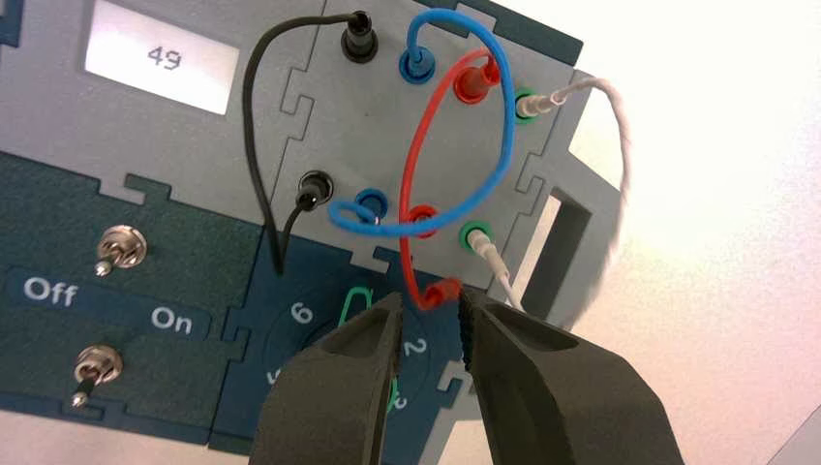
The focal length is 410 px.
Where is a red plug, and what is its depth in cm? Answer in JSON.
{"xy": [474, 81], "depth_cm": 15.6}
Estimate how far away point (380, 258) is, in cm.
17.5
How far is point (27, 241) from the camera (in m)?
0.156
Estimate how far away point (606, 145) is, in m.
0.263
